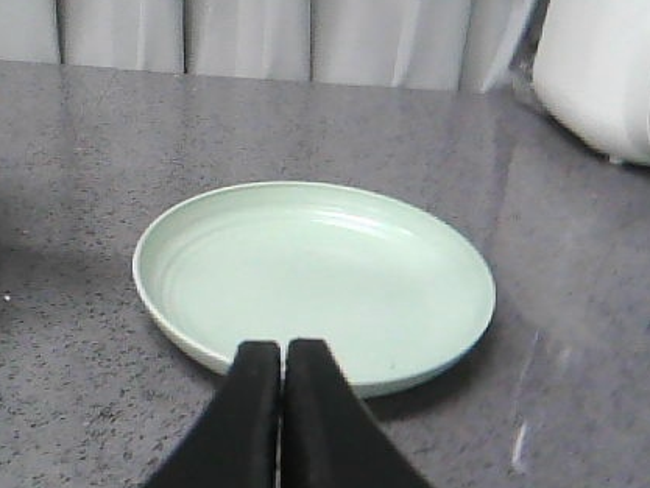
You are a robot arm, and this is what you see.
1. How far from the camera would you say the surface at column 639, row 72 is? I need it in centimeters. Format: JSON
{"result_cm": 58.3}
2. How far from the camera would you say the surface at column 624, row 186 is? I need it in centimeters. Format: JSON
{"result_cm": 61.8}
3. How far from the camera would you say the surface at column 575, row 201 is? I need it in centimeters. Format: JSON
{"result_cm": 58.6}
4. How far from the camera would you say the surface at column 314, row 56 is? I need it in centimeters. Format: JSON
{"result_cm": 77.1}
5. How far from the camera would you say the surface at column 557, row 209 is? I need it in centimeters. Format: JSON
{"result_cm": 57.3}
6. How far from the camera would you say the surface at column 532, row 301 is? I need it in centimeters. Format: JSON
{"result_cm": 46.4}
